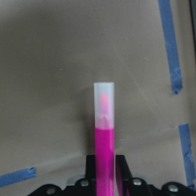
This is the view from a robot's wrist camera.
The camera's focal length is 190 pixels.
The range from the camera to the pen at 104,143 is 14.9 cm.
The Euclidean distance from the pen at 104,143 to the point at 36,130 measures 5.7 cm.
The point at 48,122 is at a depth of 15.6 cm.
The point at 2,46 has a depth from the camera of 14.0 cm.
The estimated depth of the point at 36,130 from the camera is 15.5 cm.
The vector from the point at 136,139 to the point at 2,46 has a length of 13.5 cm.
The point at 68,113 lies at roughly 15.7 cm from the camera.
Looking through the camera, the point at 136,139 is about 17.1 cm away.
